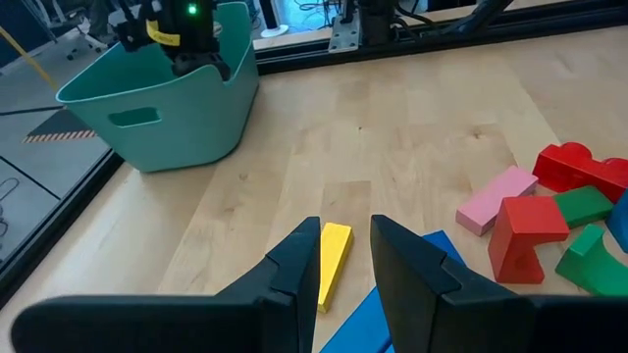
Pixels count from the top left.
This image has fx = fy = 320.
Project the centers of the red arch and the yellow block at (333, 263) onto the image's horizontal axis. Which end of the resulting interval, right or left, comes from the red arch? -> right
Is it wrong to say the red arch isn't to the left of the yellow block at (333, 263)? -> no
